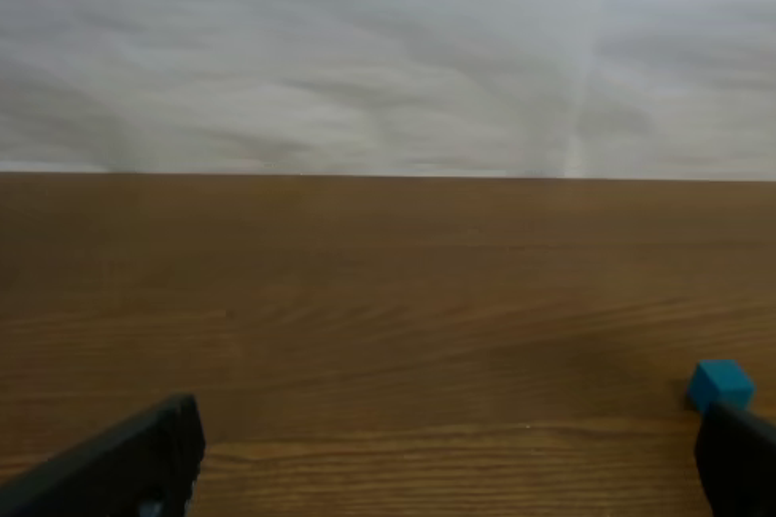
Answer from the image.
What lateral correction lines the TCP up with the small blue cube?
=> right 6.4 in
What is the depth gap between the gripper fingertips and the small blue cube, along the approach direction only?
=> 7.5 in
